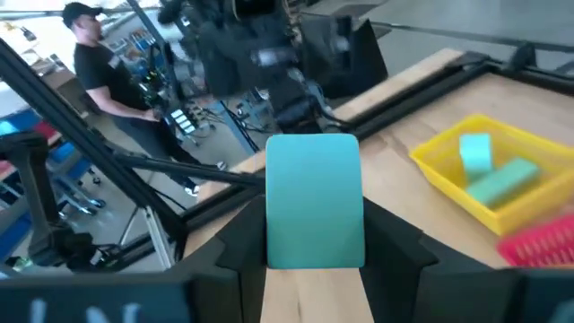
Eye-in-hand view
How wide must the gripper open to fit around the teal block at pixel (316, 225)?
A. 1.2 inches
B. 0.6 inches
A

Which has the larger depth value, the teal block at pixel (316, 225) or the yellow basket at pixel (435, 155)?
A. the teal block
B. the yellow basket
B

